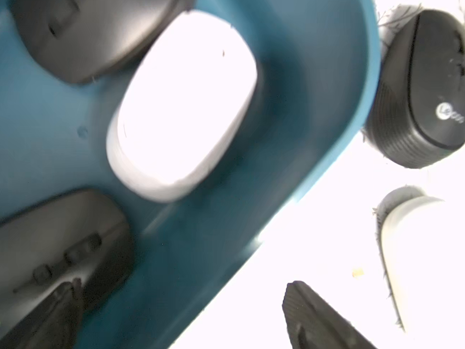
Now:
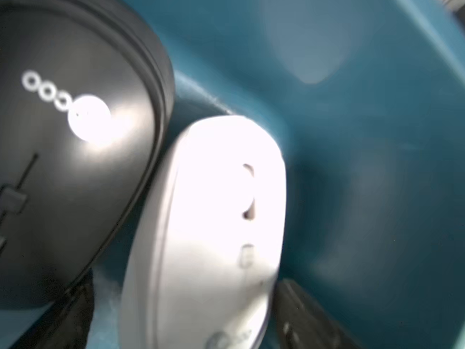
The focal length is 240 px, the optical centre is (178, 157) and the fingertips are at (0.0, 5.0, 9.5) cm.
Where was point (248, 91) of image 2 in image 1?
[244, 13]
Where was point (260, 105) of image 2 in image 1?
[248, 23]
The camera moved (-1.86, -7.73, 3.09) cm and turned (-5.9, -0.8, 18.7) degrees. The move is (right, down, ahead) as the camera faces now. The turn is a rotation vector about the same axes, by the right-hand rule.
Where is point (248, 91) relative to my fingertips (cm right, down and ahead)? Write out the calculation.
Match in image 1: (244, 13)
Lens distortion: small
With the camera's turn undone = (244, 13) rotated by (5.9, 0.8, -18.7) degrees = (195, -39)
Shift in y = -39 - 91 = -130 px
Pixels from centre = -39 - 157 = -196 px
Depth = (focal length * move down - pixels from centre * move ahead) / shift = (240 * (-7.73) - (-196) * 3.09) / (-130) = (-1855.2 - (-605.64)) / (-130) = -1249.56 / (-130) = 9.6 cm
Right of the camera = (x - centre x) * depth / focal length = (248 - 178) * 9.6 / 240 = 2.8 cm
Down from the camera = (y - centre y) * depth / focal length = (91 - 157) * 9.6 / 240 = -2.6 cm
Offset = (right, down, depth) - fingertips = (2.8, -2.6, 9.6) - (0.0, 5.0, 9.5) = (2.8, -7.6, 0.1) cm
Would the fingertips close on that exact spot? no
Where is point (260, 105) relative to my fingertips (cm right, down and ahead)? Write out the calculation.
Match in image 1: (248, 23)
Lens distortion: small
With the camera's turn undone = (248, 23) rotated by (5.9, 0.8, -18.7) degrees = (202, -29)
Shift in y = -29 - 105 = -134 px
Pixels from centre = -29 - 157 = -186 px
Depth = (focal length * move down - pixels from centre * move ahead) / shift = (240 * (-7.73) - (-186) * 3.09) / (-134) = (-1855.2 - (-574.74)) / (-134) = -1280.46 / (-134) = 9.6 cm
Right of the camera: about 3.3 cm
Down from the camera: about -1.9 cm
Offset = (right, down, depth) - fingertips = (3.3, -1.9, 9.6) - (0.0, 5.0, 9.5) = (3.3, -6.9, 0.1) cm
Would the fingertips close on that exact spot? no
